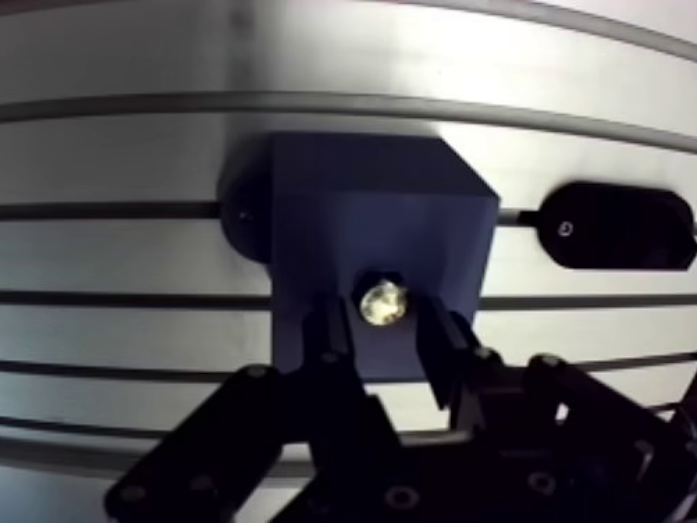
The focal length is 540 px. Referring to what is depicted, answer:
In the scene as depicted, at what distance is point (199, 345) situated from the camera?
27.0 centimetres

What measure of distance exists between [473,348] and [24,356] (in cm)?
24.8

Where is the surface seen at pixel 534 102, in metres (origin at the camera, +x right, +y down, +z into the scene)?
(0.086, -0.072, 0.227)

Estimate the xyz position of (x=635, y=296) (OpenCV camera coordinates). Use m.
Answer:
(0.180, 0.021, 0.299)

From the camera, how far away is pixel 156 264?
24.4cm

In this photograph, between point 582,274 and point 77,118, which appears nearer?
point 77,118

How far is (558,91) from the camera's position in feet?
0.738

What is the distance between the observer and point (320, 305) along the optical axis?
0.171 meters

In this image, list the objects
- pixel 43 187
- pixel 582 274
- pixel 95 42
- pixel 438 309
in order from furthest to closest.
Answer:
pixel 582 274 > pixel 43 187 > pixel 95 42 > pixel 438 309

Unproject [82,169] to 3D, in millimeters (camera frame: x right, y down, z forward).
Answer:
(-118, -42, 215)

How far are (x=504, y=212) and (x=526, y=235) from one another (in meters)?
0.017

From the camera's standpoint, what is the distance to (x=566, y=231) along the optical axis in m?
0.249

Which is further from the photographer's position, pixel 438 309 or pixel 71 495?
pixel 71 495

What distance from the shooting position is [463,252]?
0.586 ft

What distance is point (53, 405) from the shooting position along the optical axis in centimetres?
28.0

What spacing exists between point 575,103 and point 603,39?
0.035 metres

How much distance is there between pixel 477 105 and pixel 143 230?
0.164 meters

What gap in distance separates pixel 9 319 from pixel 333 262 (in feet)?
0.643

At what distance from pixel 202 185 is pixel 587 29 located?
0.640 feet

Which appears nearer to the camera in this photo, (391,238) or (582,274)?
(391,238)

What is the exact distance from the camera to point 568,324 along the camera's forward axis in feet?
0.966

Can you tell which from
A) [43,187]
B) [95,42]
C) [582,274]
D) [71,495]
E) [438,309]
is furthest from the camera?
[71,495]

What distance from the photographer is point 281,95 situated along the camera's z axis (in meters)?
0.218
